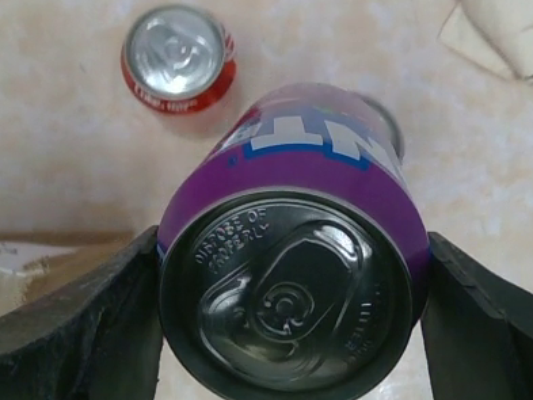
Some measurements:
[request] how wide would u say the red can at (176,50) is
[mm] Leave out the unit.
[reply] 60
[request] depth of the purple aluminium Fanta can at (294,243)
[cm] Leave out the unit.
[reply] 10.8
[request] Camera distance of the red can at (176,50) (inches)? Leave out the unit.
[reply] 11.3
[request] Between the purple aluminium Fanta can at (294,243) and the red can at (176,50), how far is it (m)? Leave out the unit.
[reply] 0.208
